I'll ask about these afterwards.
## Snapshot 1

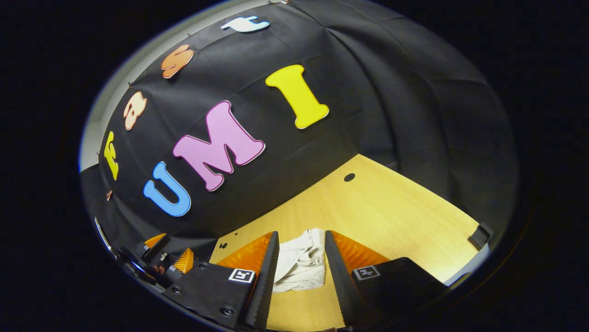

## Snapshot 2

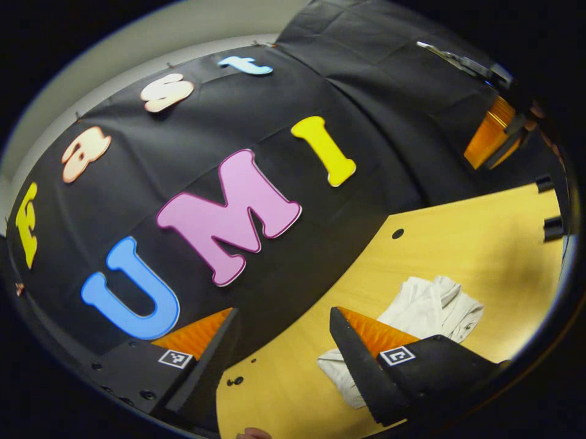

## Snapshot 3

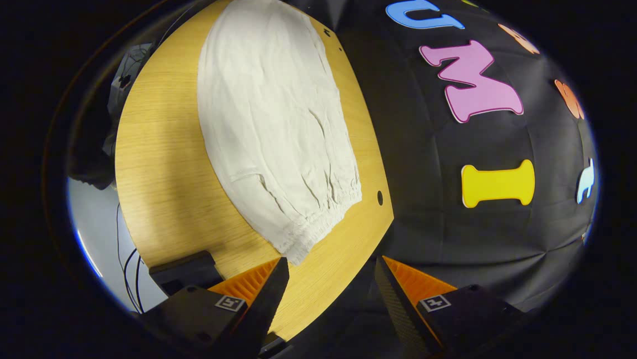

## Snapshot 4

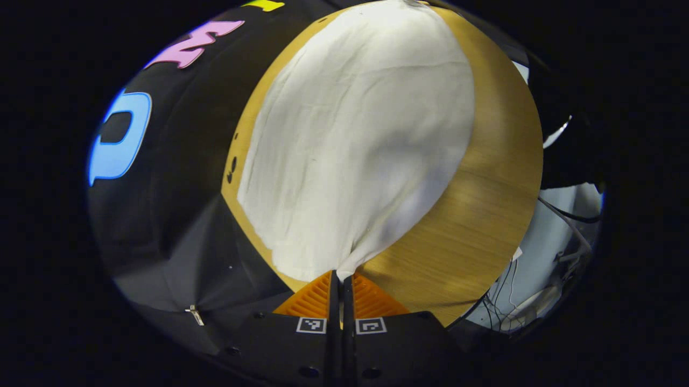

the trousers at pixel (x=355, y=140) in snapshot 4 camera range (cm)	15.6
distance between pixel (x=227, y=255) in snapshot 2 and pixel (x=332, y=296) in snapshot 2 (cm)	35.8
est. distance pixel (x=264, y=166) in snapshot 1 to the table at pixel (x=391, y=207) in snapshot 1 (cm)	54.7
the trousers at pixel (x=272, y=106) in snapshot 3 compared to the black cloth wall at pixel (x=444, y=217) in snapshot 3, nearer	trousers
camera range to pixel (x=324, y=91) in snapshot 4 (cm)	19.2
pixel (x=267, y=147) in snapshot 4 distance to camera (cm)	28.1
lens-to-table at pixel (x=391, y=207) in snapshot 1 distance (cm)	36.8
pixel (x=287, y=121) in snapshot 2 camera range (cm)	54.6
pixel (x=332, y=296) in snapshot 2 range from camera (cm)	56.9
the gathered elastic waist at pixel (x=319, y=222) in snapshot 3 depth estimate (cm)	28.7
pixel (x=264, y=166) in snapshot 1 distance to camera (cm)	66.6
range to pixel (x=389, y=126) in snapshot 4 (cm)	13.3
